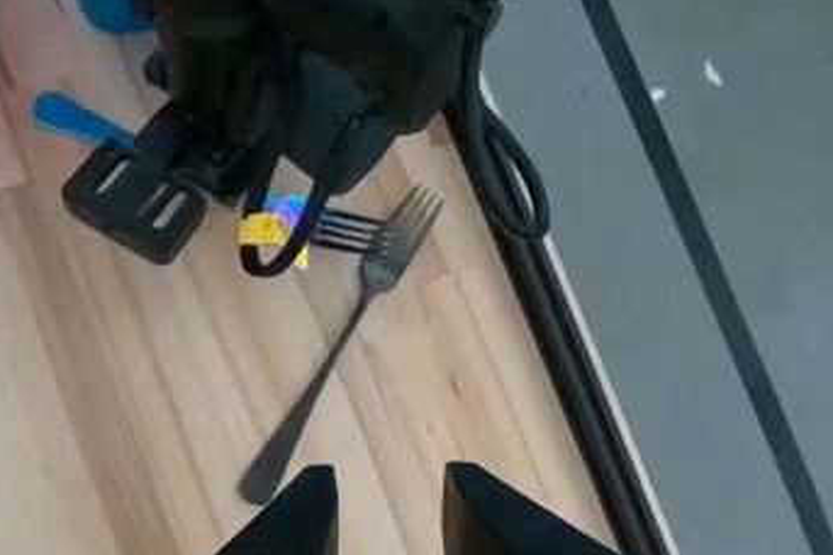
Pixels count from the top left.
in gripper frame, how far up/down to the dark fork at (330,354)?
Go 10.0 cm down.
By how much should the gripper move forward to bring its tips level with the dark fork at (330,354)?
32.5 cm more.
